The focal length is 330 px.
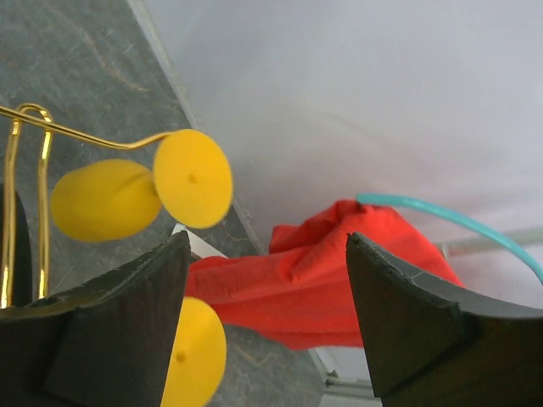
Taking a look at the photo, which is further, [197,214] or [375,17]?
[375,17]

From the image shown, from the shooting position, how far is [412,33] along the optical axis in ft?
1.37

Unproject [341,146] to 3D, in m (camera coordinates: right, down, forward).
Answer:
(0.111, -0.092, 0.524)

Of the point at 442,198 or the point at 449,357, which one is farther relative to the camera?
the point at 442,198

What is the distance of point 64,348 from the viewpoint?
0.06 m

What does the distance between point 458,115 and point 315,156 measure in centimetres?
21.4

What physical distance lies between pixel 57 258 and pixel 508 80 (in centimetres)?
59.4

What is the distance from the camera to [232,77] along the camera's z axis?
0.56 m

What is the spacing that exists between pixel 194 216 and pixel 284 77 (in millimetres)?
352

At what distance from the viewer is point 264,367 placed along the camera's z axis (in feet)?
2.11

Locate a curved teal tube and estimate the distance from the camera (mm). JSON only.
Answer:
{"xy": [458, 222], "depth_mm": 315}

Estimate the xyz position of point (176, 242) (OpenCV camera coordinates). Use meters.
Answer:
(-0.037, 0.015, 0.129)

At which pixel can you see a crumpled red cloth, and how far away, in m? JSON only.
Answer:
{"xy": [297, 284], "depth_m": 0.369}

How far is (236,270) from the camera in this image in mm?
440

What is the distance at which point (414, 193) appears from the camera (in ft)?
1.65

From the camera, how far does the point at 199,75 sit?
0.60m

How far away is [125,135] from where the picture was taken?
0.52 m

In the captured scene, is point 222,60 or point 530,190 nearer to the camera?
point 530,190

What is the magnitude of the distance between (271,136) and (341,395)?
2.121ft

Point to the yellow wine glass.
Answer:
(106,203)
